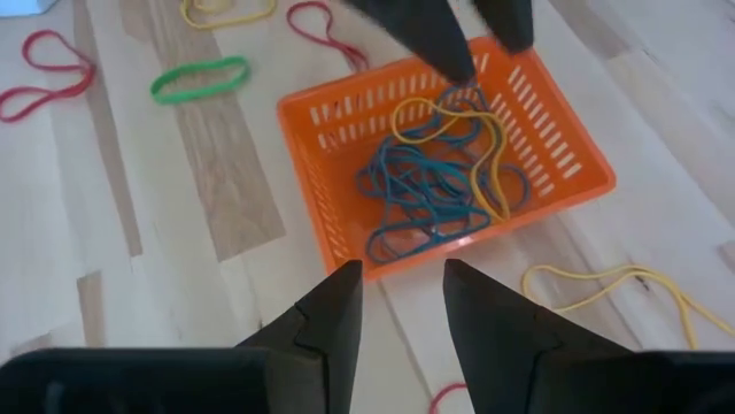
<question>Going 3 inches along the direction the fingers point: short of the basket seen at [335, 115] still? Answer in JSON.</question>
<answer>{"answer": true}</answer>
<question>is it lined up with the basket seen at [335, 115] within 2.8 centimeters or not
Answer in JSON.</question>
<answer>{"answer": false}</answer>
